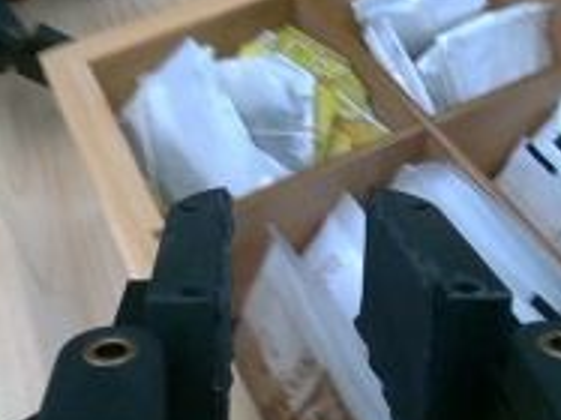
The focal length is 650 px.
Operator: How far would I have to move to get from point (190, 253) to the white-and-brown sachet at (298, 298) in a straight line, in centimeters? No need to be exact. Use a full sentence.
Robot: The 3D distance between point (190, 253) and the white-and-brown sachet at (298, 298) comes to 7 cm.
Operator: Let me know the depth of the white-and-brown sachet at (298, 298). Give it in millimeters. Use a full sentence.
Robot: The depth of the white-and-brown sachet at (298, 298) is 147 mm.
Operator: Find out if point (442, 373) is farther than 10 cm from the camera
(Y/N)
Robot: N.
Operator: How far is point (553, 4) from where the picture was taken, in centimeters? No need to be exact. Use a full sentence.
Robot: Point (553, 4) appears at a camera distance of 20 cm.
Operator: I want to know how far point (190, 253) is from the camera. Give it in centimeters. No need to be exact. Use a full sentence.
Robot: Point (190, 253) is at a depth of 8 cm.
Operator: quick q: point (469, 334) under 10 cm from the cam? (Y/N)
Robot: Y.
